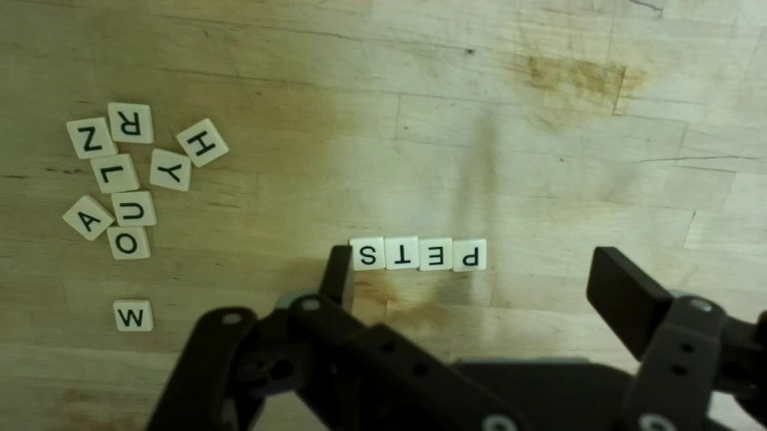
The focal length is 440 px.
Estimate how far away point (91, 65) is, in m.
0.21
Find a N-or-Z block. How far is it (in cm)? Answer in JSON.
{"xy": [91, 139], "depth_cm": 21.5}
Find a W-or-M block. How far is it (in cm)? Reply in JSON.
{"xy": [132, 315], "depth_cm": 25.0}
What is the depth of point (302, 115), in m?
0.22
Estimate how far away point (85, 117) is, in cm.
21.6
